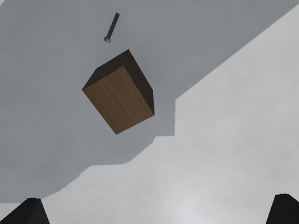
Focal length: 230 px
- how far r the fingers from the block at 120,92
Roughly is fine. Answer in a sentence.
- From the fingertips, the distance to the block at 120,92 comes to 11 cm.
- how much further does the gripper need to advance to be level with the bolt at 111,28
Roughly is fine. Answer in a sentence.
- Counting only the direction the gripper points, the bolt at 111,28 is ahead of the jaw tips by 16 cm.
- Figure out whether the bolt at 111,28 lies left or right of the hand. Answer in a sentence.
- The bolt at 111,28 is positioned to the gripper's left.
